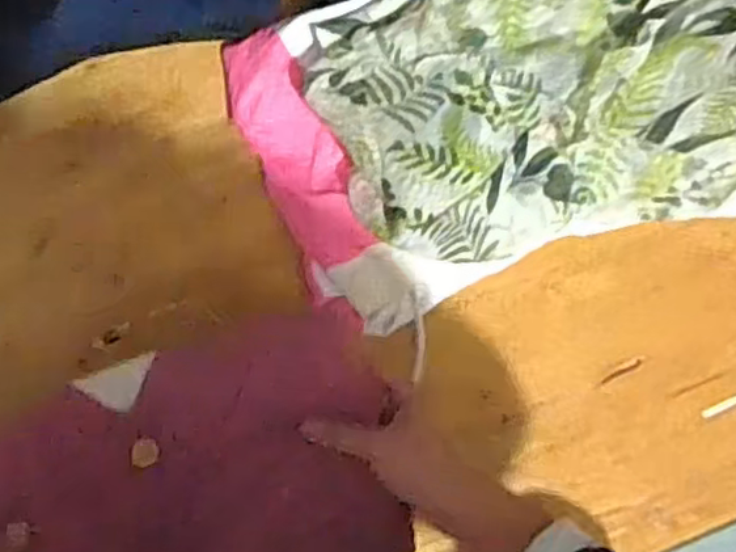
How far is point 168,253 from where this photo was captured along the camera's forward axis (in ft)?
2.349

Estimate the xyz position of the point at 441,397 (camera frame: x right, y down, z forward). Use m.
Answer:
(0.063, 0.109, 0.738)

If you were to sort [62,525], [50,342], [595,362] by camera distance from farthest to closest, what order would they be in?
[595,362], [50,342], [62,525]

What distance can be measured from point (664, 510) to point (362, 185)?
385 millimetres

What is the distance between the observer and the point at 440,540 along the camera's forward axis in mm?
713

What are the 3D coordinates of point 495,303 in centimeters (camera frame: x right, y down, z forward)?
(11.1, 2.5, 75.4)

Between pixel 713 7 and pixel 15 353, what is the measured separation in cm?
65.8

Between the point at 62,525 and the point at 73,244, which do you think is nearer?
the point at 62,525

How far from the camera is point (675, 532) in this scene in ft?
2.441

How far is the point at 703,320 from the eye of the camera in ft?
2.570

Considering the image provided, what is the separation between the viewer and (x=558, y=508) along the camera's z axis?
73.1 centimetres

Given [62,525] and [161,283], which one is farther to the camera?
[161,283]

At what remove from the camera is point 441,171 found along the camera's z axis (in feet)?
2.257

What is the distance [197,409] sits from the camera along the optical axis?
0.574 meters

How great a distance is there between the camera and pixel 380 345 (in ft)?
2.379

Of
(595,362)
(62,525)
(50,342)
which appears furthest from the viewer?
(595,362)

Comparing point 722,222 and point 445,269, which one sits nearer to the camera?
point 445,269

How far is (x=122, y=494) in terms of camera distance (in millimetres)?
551

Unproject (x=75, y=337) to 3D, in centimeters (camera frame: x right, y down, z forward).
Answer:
(-25.9, 5.4, 68.9)

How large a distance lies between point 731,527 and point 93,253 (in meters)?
0.606

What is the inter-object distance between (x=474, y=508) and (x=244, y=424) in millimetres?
253

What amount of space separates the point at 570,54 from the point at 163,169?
36.0cm

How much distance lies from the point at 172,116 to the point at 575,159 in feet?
1.156
